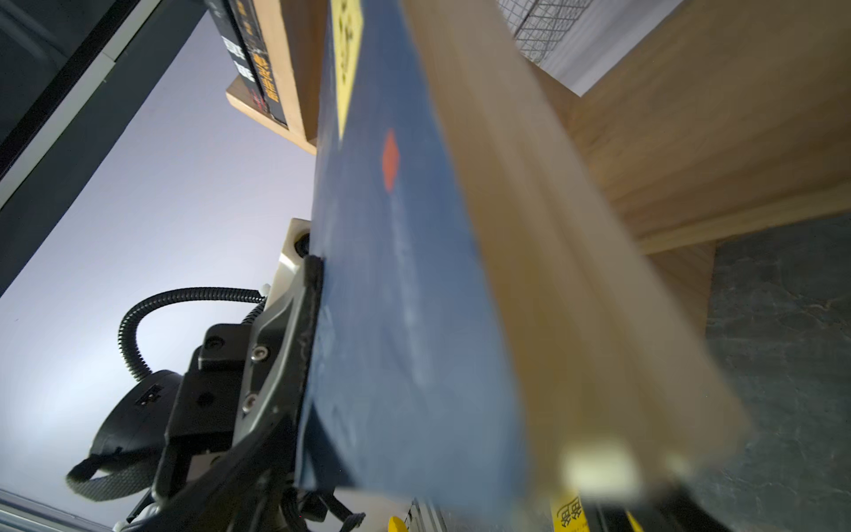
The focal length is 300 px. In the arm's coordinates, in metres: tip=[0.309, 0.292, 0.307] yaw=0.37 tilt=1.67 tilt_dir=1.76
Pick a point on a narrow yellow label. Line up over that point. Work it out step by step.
Narrow yellow label: at (350, 45)
Where the gripper would land: (628, 525)
Offset right in the image ≈ 0.079 m (measured in the arm's xy plane; from this camera angle, the point appears left of the landing spot)
Offset up in the image ≈ 0.001 m
Image right, in the arm's axes = (cos(yaw), sin(yaw)) = (cos(0.37), sin(0.37)) = (0.932, 0.362)
Image up, in the arm's axes = (-sin(yaw), cos(yaw)) = (-0.362, 0.932)
Move = offset right × image right + offset up × image up = 0.079 × (0.932, 0.362) + 0.001 × (-0.362, 0.932) = (0.073, 0.030) m
New position = tip + move = (0.309, 0.292) + (0.073, 0.030) = (0.382, 0.322) m
Distance to move = √(0.073² + 0.030²) = 0.079 m
Lined up already (within 0.02 m)? 0.079 ≥ 0.02, so no
